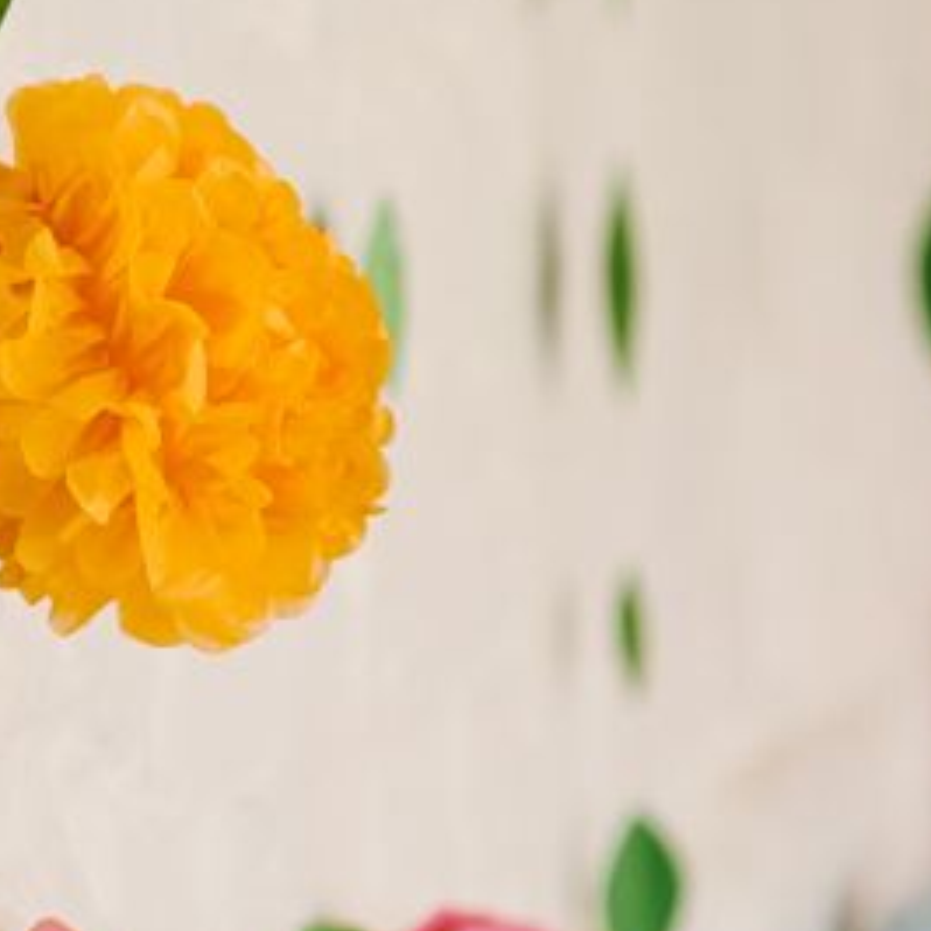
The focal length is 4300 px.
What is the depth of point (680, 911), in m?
1.77
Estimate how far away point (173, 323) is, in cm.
124.3
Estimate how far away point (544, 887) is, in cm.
168.3
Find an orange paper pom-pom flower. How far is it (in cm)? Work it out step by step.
Location: (141, 365)
Edge pixels: (15, 99), (267, 617)
Apparent size = sqrt((267 - 15)^2 + (617 - 99)^2) = 576 px
Physical size ≈ 16.9 cm
Depth = focal length * physical size / apparent size = 4300 * 16.9 / 576 = 126.2 cm
